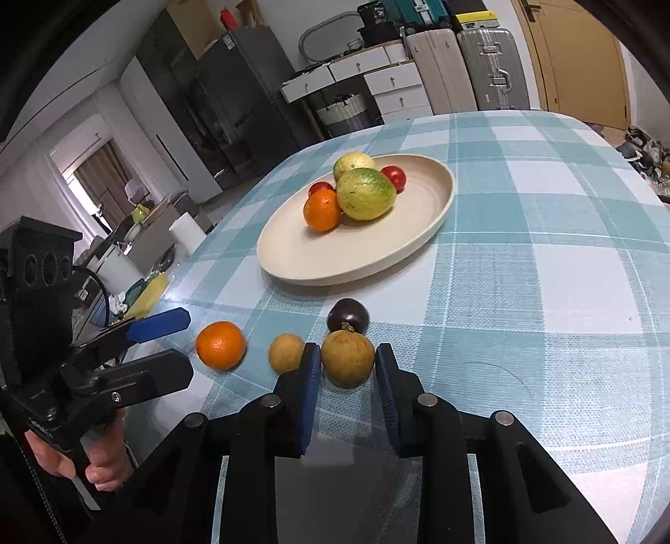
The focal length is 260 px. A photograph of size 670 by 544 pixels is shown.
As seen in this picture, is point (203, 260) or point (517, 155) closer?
point (517, 155)

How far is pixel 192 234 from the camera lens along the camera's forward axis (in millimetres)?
616

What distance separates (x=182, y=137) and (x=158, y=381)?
3747 mm

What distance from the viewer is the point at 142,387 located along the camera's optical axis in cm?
7.7

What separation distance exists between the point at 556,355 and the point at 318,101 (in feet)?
8.571

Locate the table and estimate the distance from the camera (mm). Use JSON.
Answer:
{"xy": [544, 272], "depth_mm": 137}

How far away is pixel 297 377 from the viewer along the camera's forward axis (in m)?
0.084

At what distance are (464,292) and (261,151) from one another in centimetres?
268.0

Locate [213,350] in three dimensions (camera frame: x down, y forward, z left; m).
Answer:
(0.045, 0.170, 0.100)

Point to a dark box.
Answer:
(374,14)

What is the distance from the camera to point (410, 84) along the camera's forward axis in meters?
1.363

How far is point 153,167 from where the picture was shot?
8.604 feet

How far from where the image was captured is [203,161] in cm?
276.0

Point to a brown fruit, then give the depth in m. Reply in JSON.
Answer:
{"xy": [347, 356], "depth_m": 0.127}

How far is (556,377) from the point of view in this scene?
9.6 cm

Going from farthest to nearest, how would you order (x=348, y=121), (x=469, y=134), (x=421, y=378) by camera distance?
(x=348, y=121), (x=469, y=134), (x=421, y=378)

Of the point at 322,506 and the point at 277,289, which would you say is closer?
the point at 322,506

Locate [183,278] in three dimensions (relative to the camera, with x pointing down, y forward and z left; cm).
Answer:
(-1.9, 37.0, 27.7)

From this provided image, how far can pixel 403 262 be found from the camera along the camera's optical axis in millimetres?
196

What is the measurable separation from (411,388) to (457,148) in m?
0.351
